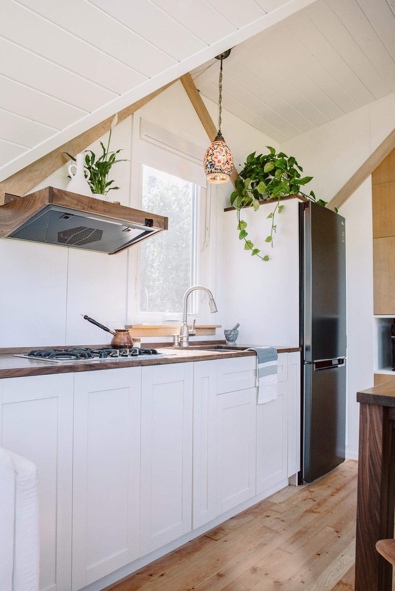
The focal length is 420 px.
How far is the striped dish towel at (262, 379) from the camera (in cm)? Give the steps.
Edges: (261, 347), (272, 400)
Real span: about 32.6 cm
Span in the image = sqrt((272 - 261)^2 + (400 - 347)^2) = 54 px
Depth = focal length * real span / span in the image = 420 * 32.6 / 54 = 253.6 cm
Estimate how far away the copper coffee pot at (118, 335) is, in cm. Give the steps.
Edges: (83, 318), (131, 335)
Real span: about 26.1 cm
Span in the image = sqrt((131 - 83)^2 + (335 - 318)^2) = 51 px
Depth = focal length * real span / span in the image = 420 * 26.1 / 51 = 214.9 cm
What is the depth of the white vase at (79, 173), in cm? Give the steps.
Edges: (83, 154), (78, 194)
Real span: about 20.6 cm
Span in the image = sqrt((83 - 78)^2 + (194 - 154)^2) = 40 px
Depth = focal length * real span / span in the image = 420 * 20.6 / 40 = 216.3 cm
